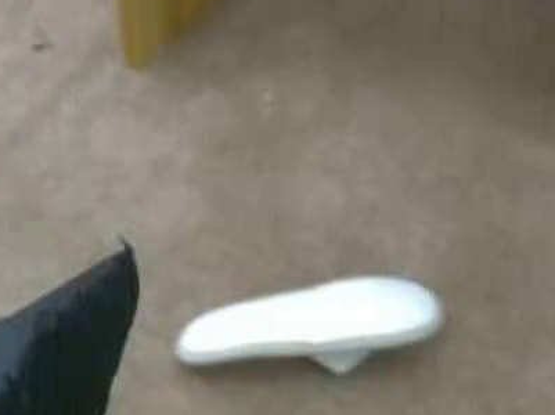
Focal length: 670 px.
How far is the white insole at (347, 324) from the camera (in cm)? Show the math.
True size ≈ 25.7 cm
Edges: (181, 362), (442, 304)
Apparent size = √((442 − 181)² + (362 − 304)²) = 267 px
Depth = focal length × true size ÷ apparent size = 670 × 25.7 ÷ 267 = 64.5 cm
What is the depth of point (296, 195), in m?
0.842
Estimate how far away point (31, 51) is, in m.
1.070
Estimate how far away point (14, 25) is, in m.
1.127
